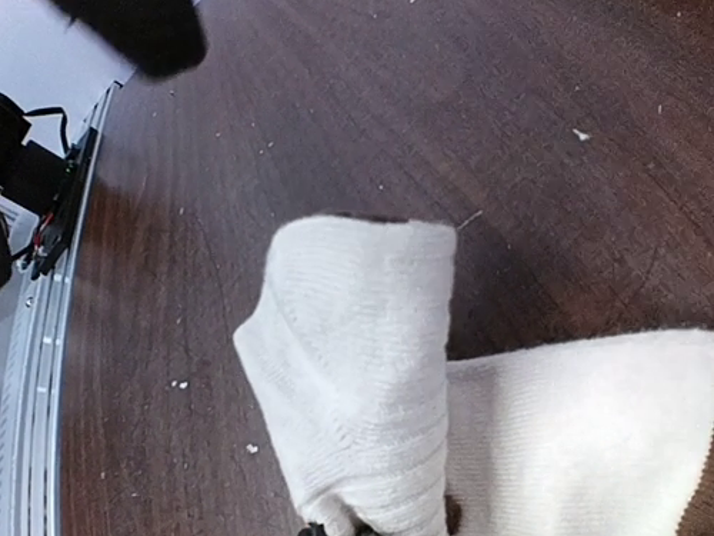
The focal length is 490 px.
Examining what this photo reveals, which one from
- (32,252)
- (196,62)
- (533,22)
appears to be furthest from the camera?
(32,252)

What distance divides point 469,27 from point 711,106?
9.5cm

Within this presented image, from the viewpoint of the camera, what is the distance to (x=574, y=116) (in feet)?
0.396

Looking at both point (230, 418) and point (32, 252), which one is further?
point (32, 252)

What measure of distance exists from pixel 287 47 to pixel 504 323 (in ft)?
0.673

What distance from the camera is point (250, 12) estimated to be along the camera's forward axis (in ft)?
1.051

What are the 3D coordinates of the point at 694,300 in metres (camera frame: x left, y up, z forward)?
(-0.071, -0.006, 0.084)

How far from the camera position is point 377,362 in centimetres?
7.4

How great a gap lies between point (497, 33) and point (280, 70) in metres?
0.126

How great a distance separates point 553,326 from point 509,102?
72mm

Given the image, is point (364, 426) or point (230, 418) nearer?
point (364, 426)

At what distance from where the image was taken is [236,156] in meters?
0.225

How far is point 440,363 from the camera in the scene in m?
0.076

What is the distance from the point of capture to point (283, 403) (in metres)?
0.089

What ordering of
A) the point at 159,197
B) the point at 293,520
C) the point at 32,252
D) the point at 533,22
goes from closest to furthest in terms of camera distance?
the point at 293,520, the point at 533,22, the point at 159,197, the point at 32,252

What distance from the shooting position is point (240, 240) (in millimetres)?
191

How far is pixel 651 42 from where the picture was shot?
0.372 ft

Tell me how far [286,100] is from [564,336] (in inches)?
6.73

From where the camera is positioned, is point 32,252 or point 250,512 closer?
point 250,512

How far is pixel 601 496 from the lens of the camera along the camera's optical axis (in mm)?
71

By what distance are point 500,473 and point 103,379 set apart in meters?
0.206

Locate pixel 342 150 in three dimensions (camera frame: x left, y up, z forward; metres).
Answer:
(0.005, 0.043, 0.175)

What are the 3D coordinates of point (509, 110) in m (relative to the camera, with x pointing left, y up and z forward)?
(-0.046, 0.047, 0.136)
